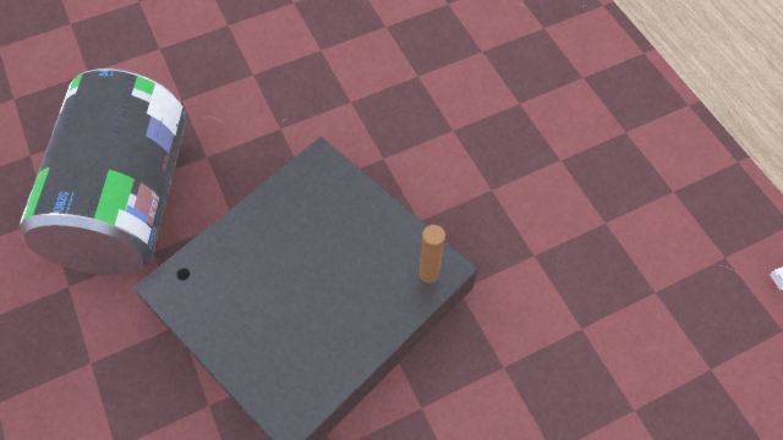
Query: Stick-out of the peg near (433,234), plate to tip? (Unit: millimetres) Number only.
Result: 50
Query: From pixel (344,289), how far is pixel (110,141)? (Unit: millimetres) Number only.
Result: 159
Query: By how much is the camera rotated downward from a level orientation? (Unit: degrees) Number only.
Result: 61
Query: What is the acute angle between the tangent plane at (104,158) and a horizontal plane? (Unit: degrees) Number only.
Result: 20
